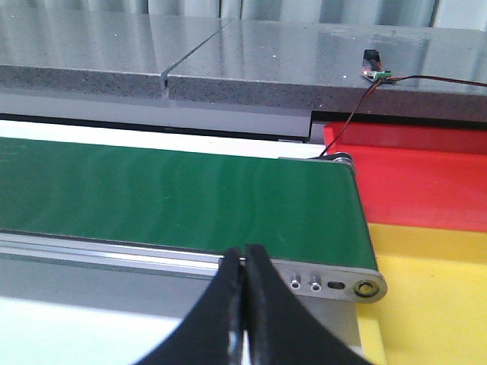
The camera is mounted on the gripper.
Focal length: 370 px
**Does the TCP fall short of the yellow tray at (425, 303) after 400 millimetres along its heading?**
nope

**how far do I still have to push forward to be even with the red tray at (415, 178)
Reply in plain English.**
366 millimetres.

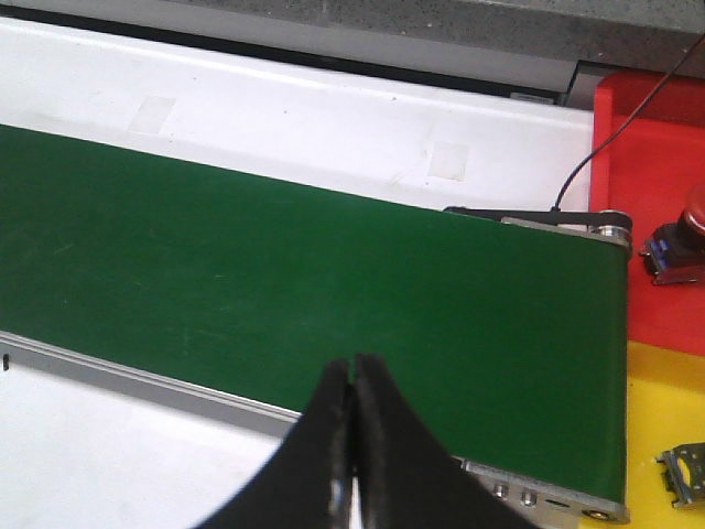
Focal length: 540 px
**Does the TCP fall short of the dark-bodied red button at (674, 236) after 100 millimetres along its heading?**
yep

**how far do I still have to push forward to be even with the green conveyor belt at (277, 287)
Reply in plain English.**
200 millimetres.

